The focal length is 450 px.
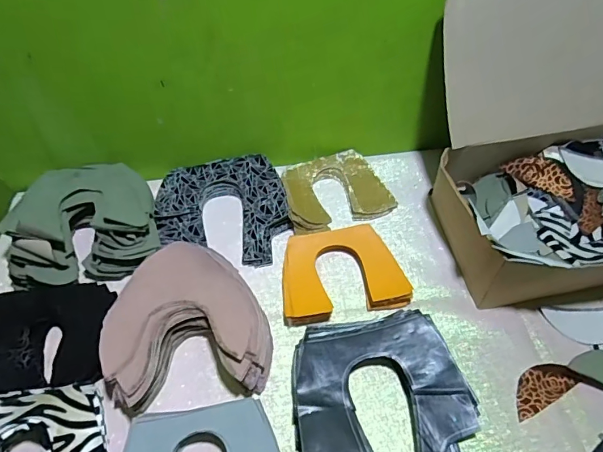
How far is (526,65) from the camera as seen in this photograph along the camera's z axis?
62.4cm

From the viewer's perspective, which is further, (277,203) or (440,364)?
(277,203)

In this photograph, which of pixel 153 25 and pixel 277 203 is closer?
pixel 153 25

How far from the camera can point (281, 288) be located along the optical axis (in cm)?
59.5

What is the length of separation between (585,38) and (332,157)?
1.270ft

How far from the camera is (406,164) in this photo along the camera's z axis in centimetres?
73.2

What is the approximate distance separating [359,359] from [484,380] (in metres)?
0.149

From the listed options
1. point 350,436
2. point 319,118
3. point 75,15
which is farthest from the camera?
point 319,118

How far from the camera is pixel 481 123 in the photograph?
0.592 m

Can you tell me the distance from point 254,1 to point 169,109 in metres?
0.191

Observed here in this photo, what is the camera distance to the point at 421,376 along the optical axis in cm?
49.7

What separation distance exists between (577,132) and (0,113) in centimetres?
78.9

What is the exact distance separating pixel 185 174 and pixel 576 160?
1.866 ft

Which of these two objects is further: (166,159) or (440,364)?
(166,159)

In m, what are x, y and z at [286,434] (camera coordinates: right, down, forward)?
(-0.016, 0.227, 0.490)

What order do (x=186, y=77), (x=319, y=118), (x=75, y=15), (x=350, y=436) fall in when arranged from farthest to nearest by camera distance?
1. (x=319, y=118)
2. (x=186, y=77)
3. (x=75, y=15)
4. (x=350, y=436)

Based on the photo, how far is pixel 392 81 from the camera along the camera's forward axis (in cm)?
64.6

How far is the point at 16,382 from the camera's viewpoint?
1.696 ft

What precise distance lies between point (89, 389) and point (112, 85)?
375 millimetres

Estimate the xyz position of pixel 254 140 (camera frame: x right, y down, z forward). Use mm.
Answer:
(-72, -132, 703)

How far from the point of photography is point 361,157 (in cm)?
71.9

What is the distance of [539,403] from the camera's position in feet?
1.625

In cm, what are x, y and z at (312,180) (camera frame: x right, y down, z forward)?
(1.8, -7.1, 70.7)
